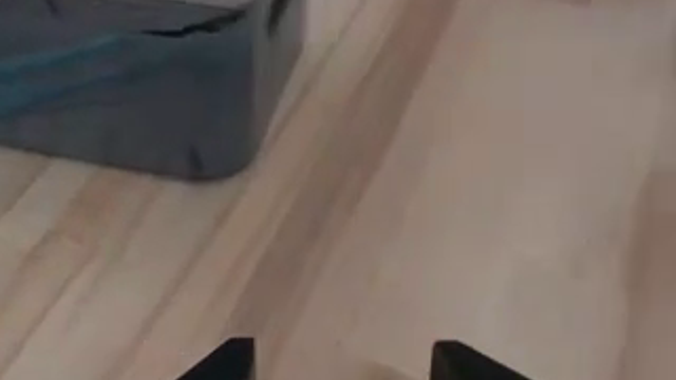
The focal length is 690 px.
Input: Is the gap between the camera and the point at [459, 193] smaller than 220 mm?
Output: No.
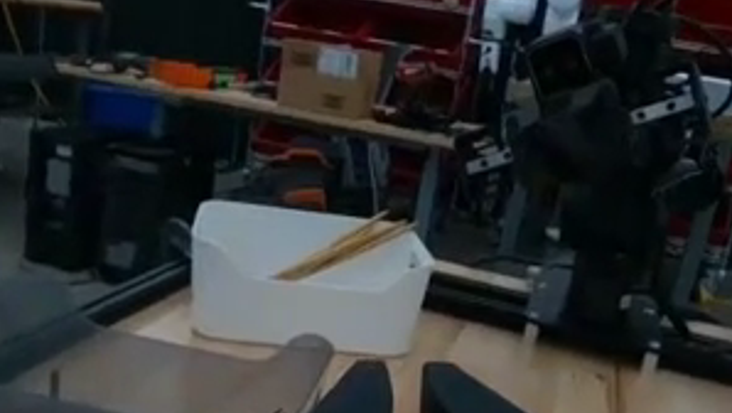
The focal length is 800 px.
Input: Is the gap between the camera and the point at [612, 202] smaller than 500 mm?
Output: No.
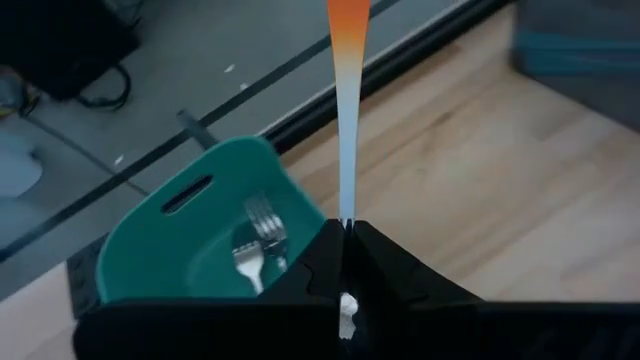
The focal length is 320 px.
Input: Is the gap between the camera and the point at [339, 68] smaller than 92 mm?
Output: No.
